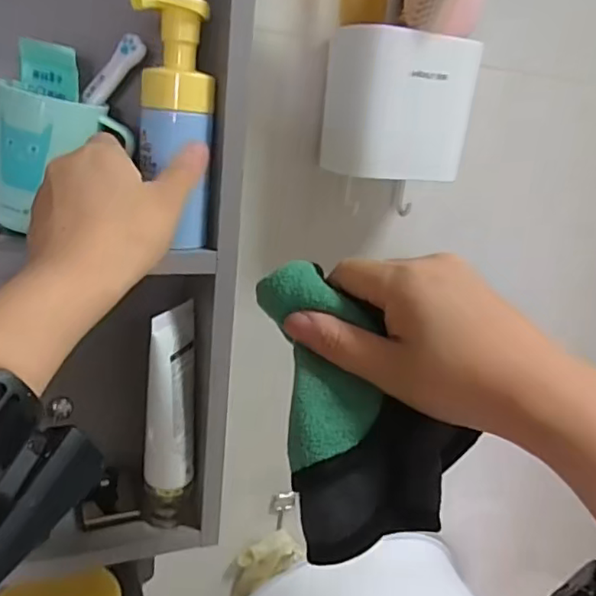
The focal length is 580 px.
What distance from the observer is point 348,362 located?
27.8cm

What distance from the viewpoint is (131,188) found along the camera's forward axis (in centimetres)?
31.6

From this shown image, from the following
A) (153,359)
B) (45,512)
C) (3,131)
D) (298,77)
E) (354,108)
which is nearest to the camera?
(45,512)

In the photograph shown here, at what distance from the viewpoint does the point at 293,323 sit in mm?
291

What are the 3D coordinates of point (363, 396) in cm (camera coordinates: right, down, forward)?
(3.2, 4.9, 28.3)

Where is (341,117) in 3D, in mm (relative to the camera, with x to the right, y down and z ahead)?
(37, -150, 479)

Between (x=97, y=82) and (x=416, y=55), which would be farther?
(x=416, y=55)

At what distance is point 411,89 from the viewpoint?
0.451 metres

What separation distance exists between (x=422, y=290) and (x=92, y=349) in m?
0.333

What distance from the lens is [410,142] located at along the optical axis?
18.69 inches

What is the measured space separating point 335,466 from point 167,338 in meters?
0.185

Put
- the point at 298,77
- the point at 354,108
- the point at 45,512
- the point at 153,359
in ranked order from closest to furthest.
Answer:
the point at 45,512, the point at 153,359, the point at 354,108, the point at 298,77

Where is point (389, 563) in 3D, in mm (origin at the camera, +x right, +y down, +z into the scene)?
(111, 324, 701)

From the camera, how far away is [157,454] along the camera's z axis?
0.446 m

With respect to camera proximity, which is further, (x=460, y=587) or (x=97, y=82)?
(x=460, y=587)

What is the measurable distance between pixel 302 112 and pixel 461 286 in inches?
13.33

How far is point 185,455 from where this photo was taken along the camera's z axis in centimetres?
44.8

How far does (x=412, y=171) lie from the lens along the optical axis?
0.487 m

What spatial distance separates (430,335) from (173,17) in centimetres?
25.8

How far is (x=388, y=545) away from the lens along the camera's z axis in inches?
27.93

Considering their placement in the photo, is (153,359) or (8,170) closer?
(8,170)

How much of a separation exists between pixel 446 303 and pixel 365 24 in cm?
27.8
